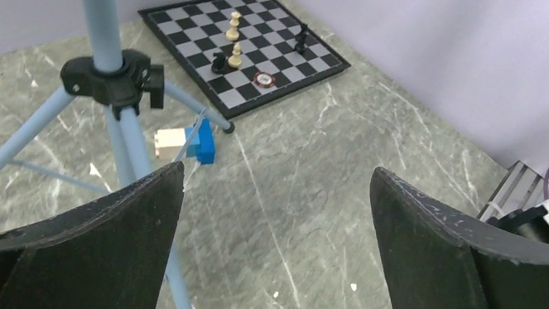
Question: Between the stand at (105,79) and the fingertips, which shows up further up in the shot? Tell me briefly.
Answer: The stand at (105,79) is further up in the shot.

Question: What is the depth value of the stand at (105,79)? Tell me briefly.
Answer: Its depth is about 9.8 inches.

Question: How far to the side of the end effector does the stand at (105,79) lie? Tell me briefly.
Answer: 4.9 inches to the left.

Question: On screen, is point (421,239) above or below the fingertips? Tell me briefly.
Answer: Point (421,239) appears below the fingertips in the camera image.

